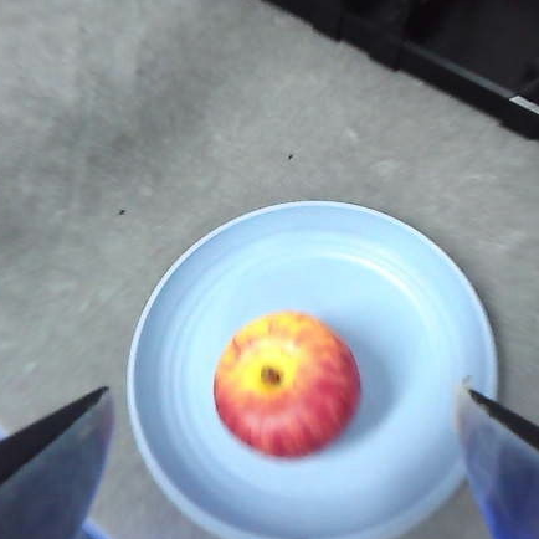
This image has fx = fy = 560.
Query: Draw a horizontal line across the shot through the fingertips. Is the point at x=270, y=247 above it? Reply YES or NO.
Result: YES
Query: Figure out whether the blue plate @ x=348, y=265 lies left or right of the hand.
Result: right
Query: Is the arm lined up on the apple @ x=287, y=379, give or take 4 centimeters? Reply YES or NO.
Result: NO
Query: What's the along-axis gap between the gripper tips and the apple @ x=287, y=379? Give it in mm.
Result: 112 millimeters
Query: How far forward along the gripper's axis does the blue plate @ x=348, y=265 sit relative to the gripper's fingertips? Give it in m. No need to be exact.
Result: 0.22 meters
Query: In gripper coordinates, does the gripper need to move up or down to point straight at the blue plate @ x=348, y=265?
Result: down
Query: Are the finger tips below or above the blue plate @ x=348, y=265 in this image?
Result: below
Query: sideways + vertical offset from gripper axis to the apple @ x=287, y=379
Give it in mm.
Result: left by 1 millimeter and down by 58 millimeters
